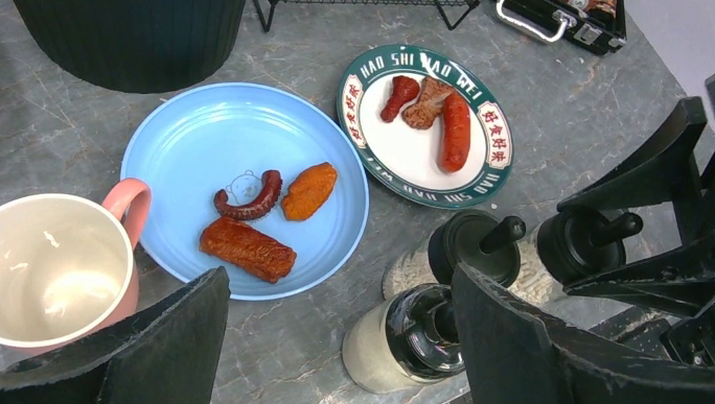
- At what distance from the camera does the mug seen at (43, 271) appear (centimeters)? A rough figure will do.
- Roughly 28 centimeters from the viewpoint.
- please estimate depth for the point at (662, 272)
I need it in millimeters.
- It's about 272 millimeters away.
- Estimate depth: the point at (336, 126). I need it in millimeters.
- The depth is 419 millimeters.
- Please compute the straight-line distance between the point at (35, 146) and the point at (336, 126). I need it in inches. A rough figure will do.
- 10 inches or so.
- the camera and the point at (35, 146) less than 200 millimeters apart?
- No
